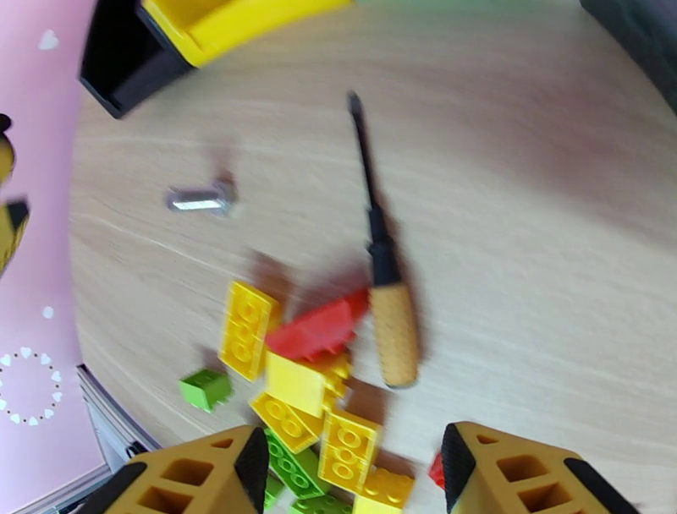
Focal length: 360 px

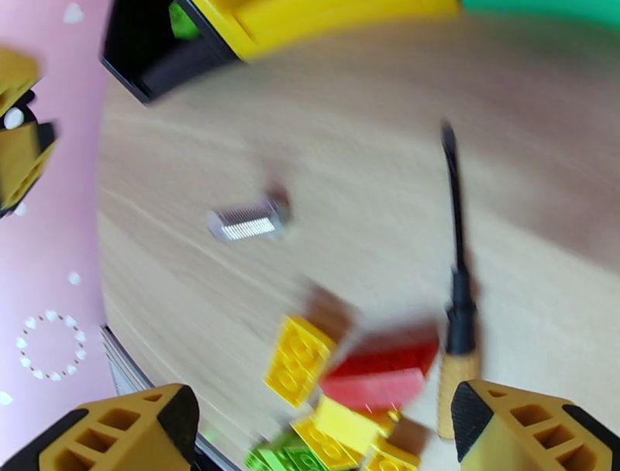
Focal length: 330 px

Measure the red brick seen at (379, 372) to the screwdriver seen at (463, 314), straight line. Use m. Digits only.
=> 0.050
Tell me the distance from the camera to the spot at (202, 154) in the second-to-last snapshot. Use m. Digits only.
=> 0.242
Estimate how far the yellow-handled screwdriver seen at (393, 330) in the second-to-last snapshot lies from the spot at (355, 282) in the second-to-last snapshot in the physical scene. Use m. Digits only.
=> 0.041
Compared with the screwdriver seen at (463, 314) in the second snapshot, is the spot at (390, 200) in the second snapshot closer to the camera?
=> Nope
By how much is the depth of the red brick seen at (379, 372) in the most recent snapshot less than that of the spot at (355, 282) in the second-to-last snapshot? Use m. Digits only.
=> 0.053
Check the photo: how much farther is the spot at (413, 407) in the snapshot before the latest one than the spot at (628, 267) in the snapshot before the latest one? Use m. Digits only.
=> 0.066
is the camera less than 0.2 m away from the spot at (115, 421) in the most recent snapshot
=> Yep
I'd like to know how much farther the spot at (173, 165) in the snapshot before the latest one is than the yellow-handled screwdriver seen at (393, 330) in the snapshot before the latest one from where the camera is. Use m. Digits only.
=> 0.083
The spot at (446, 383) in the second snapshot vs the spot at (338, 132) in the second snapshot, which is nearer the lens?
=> spot at (446, 383) in the second snapshot
